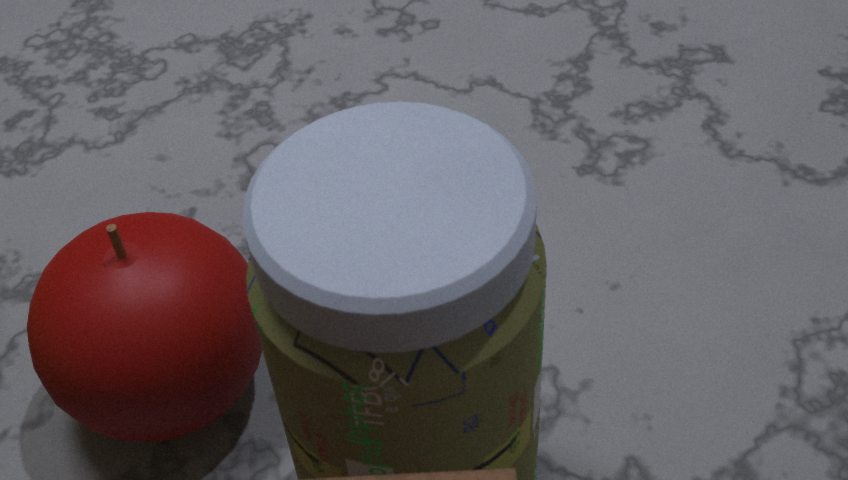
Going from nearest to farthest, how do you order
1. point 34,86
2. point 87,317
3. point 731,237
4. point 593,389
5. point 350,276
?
1. point 350,276
2. point 87,317
3. point 593,389
4. point 731,237
5. point 34,86

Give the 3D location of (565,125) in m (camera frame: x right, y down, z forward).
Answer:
(0.050, -0.040, 0.376)

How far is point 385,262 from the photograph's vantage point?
0.614 ft

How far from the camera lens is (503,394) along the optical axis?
0.688ft

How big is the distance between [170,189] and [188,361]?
11.6cm

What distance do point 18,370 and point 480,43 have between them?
0.672ft

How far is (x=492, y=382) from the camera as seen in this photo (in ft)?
0.668

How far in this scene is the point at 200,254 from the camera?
0.895 feet

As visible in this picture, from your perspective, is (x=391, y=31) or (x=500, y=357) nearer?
(x=500, y=357)

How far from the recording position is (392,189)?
19.9cm

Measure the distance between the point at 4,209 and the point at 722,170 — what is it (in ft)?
0.796

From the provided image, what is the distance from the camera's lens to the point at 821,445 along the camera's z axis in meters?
0.285

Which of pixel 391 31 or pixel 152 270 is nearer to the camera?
pixel 152 270

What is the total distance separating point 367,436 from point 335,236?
42 millimetres

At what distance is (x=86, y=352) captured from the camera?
0.259m

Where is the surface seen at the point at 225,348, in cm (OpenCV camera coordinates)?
(-5.0, 2.7, 27.0)

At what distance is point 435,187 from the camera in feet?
0.653
